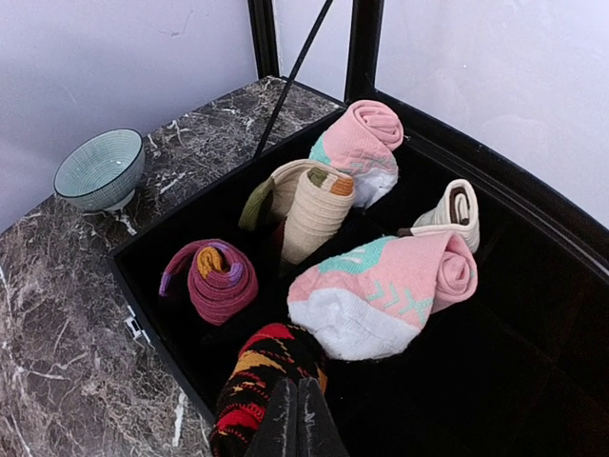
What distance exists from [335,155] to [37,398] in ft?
1.081

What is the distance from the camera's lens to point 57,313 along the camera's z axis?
0.829 feet

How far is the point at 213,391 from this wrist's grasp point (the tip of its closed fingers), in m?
0.079

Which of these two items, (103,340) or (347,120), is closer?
(347,120)

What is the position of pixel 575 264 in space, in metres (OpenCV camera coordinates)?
(0.203, 0.026, 0.176)

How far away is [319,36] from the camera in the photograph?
0.424 metres

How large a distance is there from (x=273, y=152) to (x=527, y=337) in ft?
0.756

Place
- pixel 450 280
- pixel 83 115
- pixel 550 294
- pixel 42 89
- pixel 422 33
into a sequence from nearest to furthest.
pixel 450 280 → pixel 550 294 → pixel 422 33 → pixel 42 89 → pixel 83 115

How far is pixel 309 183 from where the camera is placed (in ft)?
0.708

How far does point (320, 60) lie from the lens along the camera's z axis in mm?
457

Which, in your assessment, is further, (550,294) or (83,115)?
(83,115)

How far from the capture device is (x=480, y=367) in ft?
0.536

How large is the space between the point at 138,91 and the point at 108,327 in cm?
34.8

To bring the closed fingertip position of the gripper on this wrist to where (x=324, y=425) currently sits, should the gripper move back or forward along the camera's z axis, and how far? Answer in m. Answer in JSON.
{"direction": "back", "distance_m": 0.026}

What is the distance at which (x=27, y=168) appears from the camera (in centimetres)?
35.2

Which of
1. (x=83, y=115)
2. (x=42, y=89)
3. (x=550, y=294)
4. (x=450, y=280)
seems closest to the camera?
(x=450, y=280)

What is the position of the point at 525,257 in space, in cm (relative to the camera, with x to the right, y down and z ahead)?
(17.5, 2.2, 20.5)

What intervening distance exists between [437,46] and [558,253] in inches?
7.13

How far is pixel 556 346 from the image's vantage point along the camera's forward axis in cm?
15.7

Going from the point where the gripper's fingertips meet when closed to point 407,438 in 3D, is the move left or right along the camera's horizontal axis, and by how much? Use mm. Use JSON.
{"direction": "right", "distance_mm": 60}

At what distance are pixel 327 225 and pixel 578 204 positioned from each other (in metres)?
0.198

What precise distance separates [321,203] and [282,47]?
0.411 metres

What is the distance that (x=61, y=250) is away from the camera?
11.85 inches

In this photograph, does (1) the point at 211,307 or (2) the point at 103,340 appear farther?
(2) the point at 103,340

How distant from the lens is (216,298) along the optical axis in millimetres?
167

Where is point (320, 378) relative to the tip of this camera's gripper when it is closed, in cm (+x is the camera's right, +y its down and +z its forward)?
(1.1, 2.0, 5.3)

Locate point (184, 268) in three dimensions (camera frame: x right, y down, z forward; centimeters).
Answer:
(-7.1, 2.6, 19.9)
